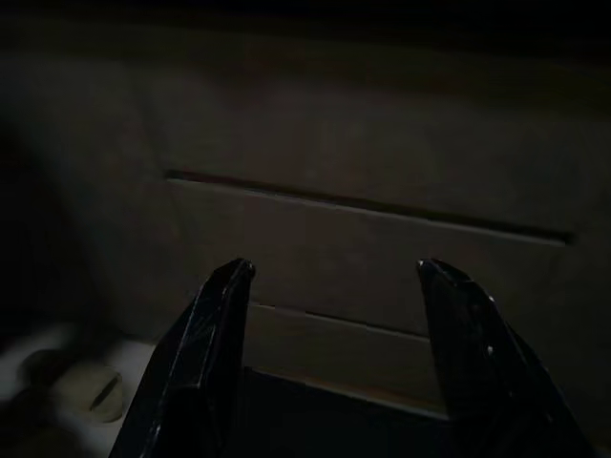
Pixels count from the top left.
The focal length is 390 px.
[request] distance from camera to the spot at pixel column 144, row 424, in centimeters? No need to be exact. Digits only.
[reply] 6
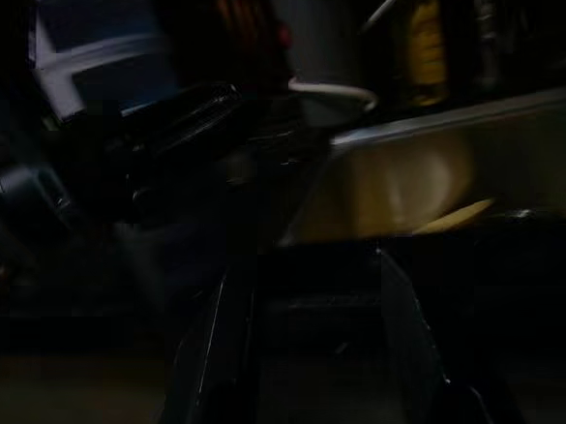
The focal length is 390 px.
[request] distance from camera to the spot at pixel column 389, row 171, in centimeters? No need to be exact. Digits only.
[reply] 58
